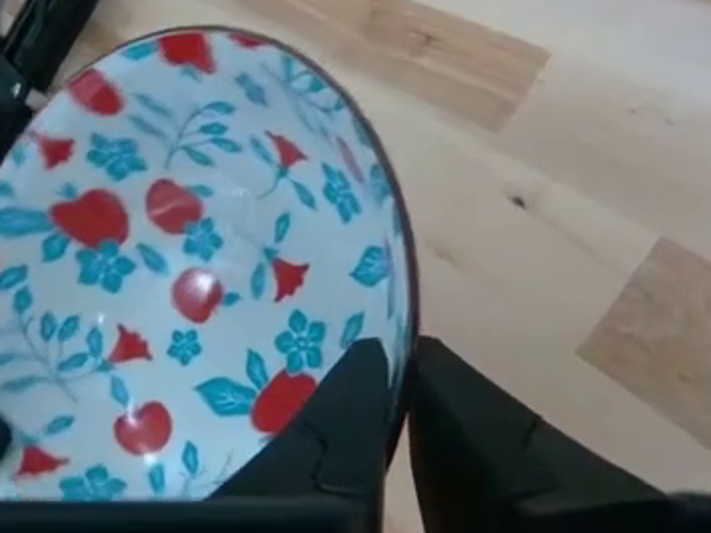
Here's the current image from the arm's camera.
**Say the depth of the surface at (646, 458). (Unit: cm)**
19.6

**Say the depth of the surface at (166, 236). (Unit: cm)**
15.6

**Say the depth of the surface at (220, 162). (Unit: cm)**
14.5

